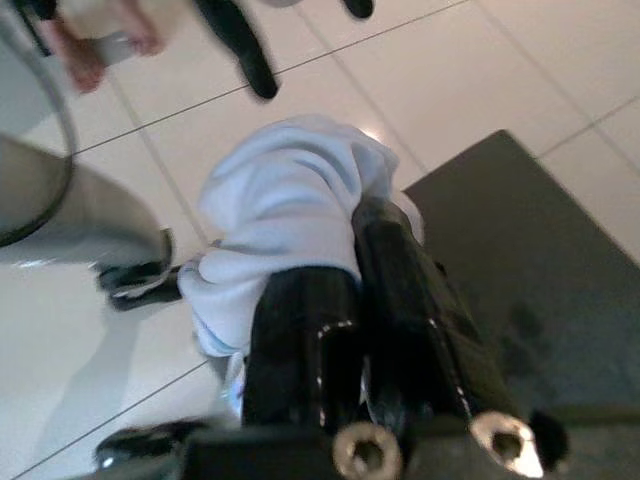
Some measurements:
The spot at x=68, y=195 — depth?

I'd estimate 32.6 cm.

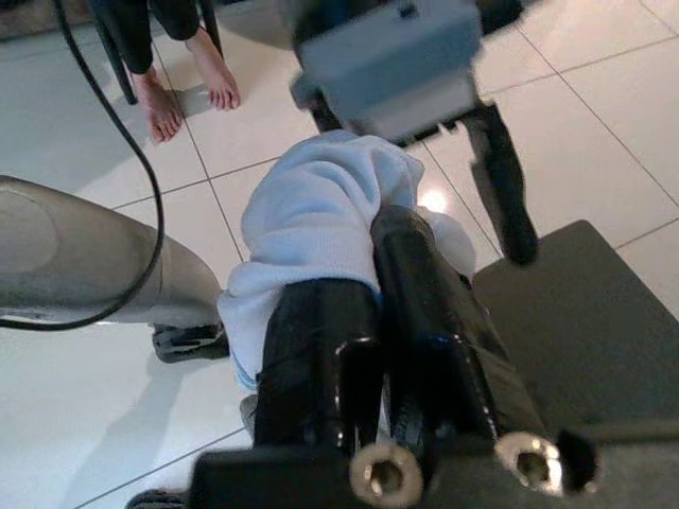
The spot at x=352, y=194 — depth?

I'd estimate 9.3 cm.

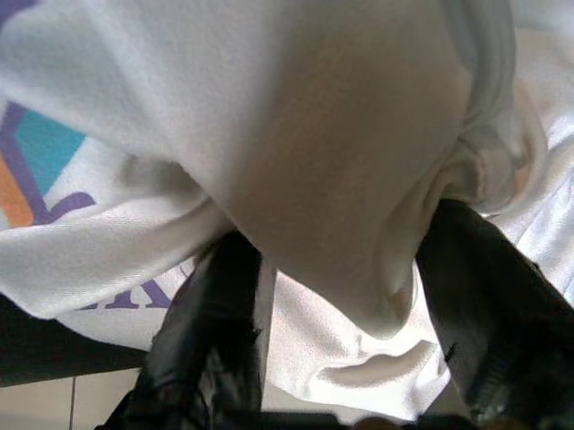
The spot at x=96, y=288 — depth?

I'd estimate 7.9 cm.

